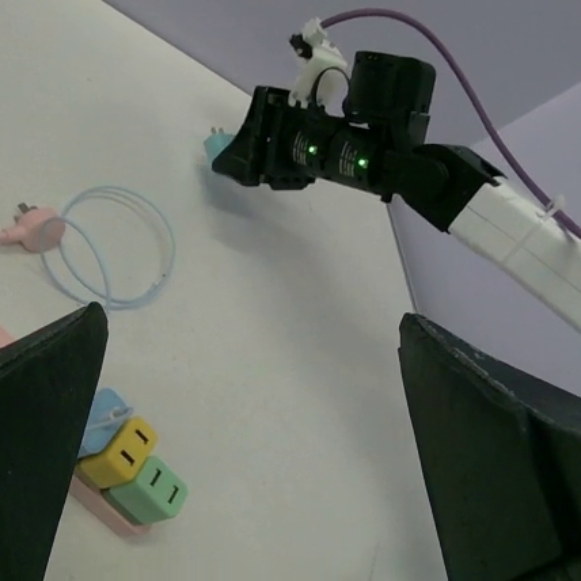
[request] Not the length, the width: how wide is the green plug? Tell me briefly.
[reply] Width-wise, the green plug comes in at 1.9 inches.
